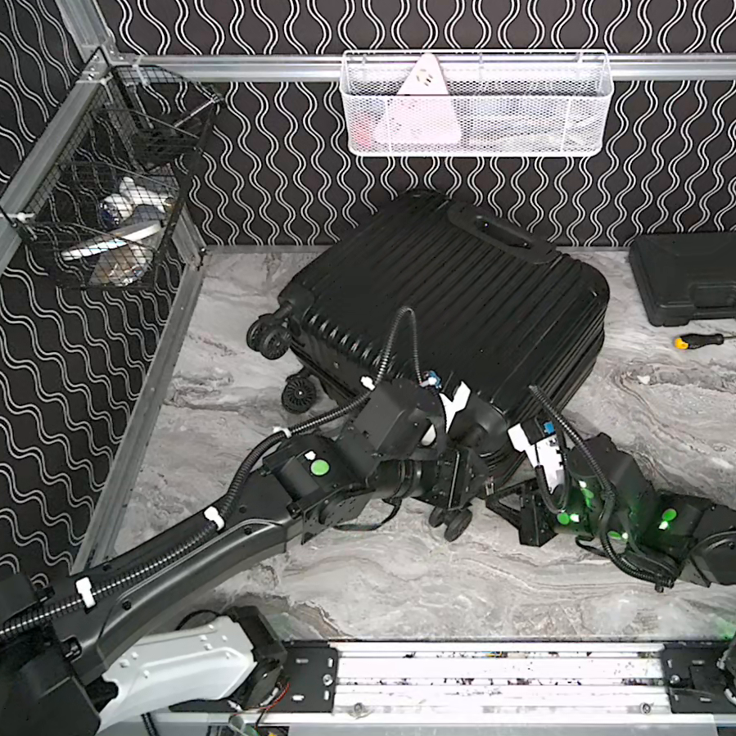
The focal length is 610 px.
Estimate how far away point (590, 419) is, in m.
0.991
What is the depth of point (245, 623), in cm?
66.3
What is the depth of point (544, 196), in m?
1.170
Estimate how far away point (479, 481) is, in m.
0.726
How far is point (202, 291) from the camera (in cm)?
116.5
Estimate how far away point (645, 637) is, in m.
0.793
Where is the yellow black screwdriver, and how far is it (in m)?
(681, 341), 1.064 m
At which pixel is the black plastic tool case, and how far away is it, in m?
(678, 277), 1.116 m
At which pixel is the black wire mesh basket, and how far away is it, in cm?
(97, 212), 85.9 cm
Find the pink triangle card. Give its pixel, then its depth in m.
(422, 112), 0.875 m
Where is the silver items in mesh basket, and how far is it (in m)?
(128, 218), 0.868 m
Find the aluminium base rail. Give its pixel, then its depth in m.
(456, 683), 0.766 m
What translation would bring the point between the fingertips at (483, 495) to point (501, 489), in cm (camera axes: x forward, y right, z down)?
-3.0, 2.1, -1.6
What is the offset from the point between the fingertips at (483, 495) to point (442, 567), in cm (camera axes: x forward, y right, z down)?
4.8, -5.4, 11.4
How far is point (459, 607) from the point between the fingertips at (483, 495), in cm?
15.7
